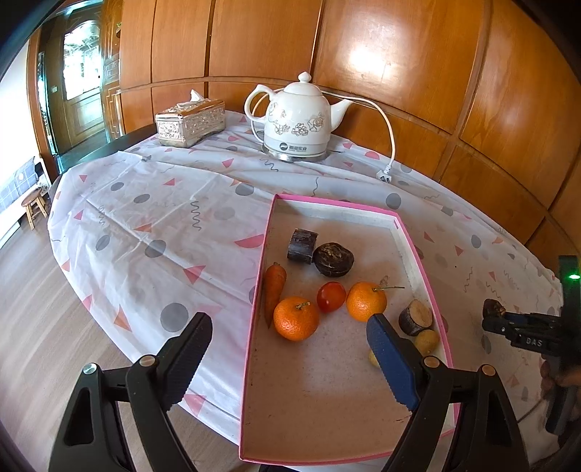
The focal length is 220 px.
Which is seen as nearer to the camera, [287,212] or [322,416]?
[322,416]

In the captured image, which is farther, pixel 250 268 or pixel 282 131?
pixel 282 131

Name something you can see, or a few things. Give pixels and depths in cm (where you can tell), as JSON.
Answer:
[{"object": "pink tray", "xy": [260, 309]}, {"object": "carrot", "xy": [272, 286], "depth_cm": 21.2}, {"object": "silver tissue box", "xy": [189, 121], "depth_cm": 43.6}, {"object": "white kettle", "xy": [296, 120], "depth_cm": 38.8}, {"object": "tomato", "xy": [331, 296], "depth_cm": 20.4}, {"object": "patterned cloth", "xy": [163, 217], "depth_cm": 29.0}]

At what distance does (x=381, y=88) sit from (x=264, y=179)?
372 mm

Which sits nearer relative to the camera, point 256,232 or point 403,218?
point 256,232

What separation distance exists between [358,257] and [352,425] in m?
0.195

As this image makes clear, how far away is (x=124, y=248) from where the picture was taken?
239 millimetres

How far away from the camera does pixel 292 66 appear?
44.4 cm

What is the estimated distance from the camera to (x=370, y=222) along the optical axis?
1.050 feet

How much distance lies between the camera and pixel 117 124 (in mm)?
940

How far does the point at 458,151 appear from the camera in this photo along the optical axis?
1.273 ft

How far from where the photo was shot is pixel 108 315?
7.68 inches

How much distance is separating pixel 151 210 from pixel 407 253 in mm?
381

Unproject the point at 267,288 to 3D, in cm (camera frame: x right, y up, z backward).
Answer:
(-2.0, -3.4, -21.1)

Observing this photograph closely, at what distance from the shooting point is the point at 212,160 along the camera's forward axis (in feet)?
1.389

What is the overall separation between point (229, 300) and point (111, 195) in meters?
0.340

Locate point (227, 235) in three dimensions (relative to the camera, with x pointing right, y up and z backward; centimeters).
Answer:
(-7.9, 2.2, -27.9)

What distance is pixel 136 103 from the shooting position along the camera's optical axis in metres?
0.754
